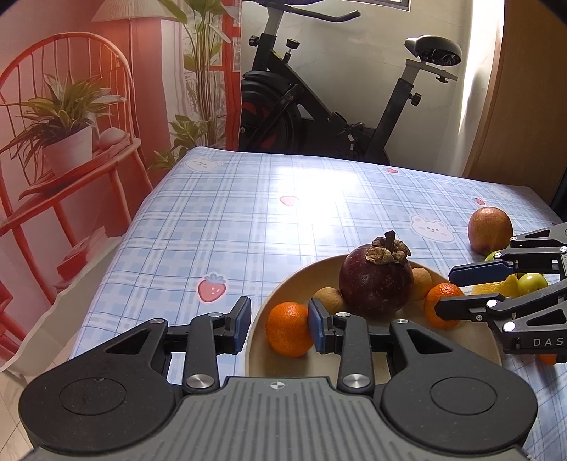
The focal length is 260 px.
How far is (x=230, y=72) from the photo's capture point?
34.40 inches

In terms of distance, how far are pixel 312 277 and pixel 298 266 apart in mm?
38

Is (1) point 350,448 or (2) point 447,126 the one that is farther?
(2) point 447,126

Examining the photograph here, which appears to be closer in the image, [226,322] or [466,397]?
[466,397]

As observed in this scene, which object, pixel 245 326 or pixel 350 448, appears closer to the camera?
pixel 350 448

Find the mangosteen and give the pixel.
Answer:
(376,276)

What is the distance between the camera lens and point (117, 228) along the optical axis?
68.2cm

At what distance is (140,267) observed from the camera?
0.238m

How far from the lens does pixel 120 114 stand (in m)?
0.557

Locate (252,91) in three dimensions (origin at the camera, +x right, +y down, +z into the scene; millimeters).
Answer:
(-122, -661, 1043)

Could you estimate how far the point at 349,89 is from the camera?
3.804 ft

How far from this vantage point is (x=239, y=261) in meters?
0.252

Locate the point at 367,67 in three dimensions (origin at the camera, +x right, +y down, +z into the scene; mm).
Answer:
(427, -850, 1047)

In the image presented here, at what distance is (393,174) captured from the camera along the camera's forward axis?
427mm

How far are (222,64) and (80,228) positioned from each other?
74.9cm

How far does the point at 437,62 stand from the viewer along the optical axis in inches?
26.84

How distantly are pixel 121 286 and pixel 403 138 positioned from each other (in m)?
1.367

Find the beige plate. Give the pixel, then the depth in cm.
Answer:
(283, 294), 19.7 cm

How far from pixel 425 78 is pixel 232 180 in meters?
1.164
